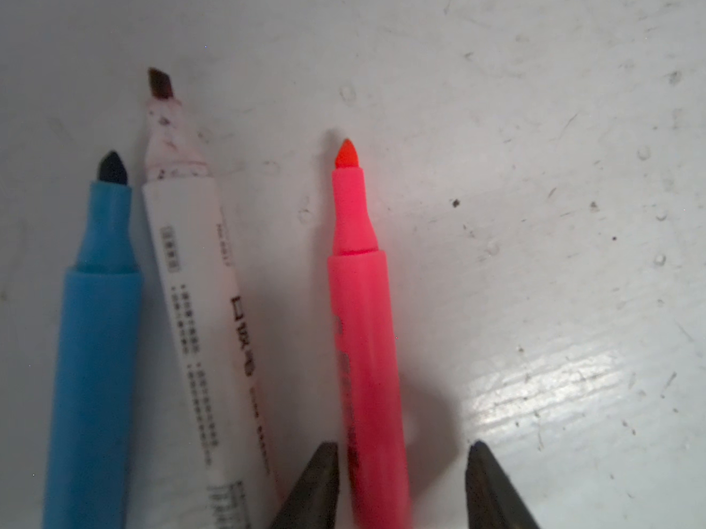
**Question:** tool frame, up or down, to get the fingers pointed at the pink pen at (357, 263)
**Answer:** up

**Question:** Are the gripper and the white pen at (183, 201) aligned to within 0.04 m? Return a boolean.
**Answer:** false

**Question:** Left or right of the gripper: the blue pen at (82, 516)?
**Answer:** left

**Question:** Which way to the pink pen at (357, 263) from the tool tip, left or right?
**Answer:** left

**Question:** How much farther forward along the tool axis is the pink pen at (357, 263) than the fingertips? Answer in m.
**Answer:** ~0.014 m

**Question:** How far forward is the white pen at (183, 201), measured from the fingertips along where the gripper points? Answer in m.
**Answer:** ~0.015 m

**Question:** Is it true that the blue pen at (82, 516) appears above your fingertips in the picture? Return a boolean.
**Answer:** false

